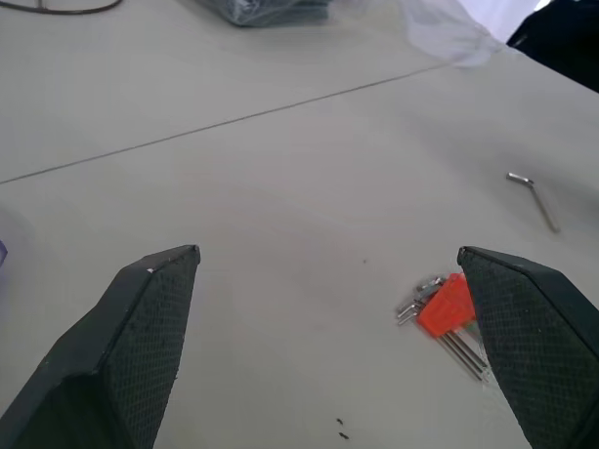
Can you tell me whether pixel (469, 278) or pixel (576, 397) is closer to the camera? Pixel (576, 397)
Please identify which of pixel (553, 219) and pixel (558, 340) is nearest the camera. Pixel (558, 340)
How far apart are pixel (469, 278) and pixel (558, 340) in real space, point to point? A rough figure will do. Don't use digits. Three centimetres
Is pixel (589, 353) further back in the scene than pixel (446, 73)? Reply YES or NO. NO
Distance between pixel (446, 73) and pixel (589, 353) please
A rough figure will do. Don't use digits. Fifty-two centimetres
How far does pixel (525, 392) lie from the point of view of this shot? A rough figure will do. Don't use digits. Seven centimetres
